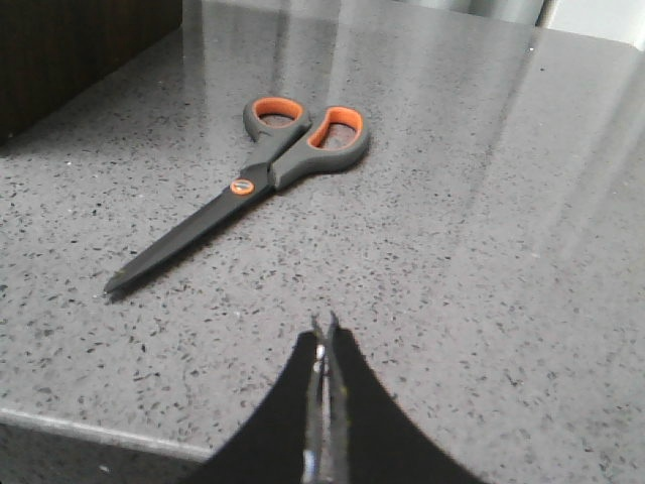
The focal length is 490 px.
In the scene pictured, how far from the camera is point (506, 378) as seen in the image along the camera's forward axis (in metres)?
0.164

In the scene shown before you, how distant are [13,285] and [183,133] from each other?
12.8 cm

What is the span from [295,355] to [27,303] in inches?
4.45

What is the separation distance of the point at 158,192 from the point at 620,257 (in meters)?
0.213

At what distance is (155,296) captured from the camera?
6.82 inches

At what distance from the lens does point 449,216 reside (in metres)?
0.238

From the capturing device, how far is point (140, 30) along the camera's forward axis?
34.7cm

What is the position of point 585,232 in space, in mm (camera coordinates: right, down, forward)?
(126, 0, 242)

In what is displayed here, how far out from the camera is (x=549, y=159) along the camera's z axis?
0.992ft

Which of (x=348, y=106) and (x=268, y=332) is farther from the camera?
(x=348, y=106)

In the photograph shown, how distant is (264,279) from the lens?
0.613 feet

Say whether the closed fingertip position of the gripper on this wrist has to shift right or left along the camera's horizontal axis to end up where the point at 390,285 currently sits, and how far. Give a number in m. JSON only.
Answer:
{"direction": "right", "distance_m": 0.024}

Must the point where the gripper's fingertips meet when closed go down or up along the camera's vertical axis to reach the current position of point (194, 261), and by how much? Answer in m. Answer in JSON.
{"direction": "up", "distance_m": 0.020}

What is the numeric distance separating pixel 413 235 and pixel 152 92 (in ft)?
0.625

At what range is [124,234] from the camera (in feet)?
0.649

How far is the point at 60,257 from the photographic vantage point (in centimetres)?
18.3

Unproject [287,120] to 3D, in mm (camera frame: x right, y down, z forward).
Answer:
(-23, -66, 295)

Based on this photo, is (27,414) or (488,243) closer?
(27,414)

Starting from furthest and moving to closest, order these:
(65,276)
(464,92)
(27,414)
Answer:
(464,92) → (65,276) → (27,414)

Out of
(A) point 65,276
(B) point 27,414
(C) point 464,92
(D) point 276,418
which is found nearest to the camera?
(D) point 276,418

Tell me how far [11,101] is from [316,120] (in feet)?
0.499

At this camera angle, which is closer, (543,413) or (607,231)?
(543,413)

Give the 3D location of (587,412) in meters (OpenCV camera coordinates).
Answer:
(0.082, 0.057, 0.158)

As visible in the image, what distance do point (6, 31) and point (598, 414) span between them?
280 millimetres

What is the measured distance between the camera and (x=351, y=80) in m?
0.369

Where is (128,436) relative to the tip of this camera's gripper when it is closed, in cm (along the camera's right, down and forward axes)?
(-5.4, 2.3, 1.6)

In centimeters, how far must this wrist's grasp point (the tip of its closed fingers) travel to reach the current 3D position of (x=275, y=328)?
5.5
